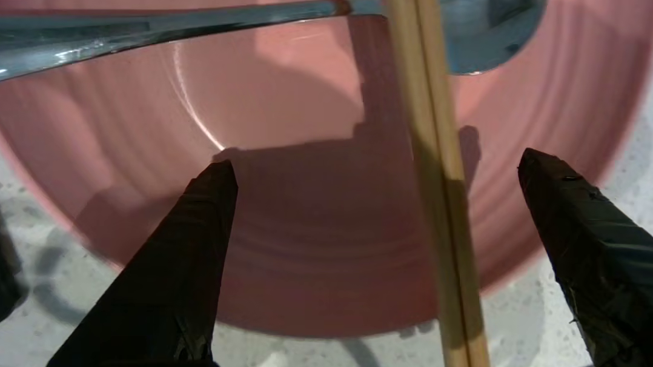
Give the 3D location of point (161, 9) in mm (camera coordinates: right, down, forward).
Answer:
(-50, -53, 122)

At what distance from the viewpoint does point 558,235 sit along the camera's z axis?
0.092 m

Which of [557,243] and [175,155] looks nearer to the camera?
[557,243]

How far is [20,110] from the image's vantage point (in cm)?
10.7

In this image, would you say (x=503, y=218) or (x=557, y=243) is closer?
(x=557, y=243)

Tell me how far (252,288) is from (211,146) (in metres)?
0.049

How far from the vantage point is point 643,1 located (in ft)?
0.386

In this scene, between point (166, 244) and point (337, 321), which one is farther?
point (337, 321)

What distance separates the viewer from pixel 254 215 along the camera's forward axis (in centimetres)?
13.9

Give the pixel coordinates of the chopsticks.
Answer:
(441, 209)

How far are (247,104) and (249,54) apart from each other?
1.6cm

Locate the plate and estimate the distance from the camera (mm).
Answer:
(295,258), 137 mm

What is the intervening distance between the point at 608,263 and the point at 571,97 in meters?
0.082

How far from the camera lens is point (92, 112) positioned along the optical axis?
0.119 metres

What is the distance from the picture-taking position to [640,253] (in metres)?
0.073

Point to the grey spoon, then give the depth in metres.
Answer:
(198, 23), 0.111 metres

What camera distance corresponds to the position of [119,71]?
12.1 centimetres

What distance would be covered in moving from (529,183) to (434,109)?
1.37 inches

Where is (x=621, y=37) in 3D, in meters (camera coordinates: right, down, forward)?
(0.096, -0.048, 0.123)

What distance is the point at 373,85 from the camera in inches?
5.42
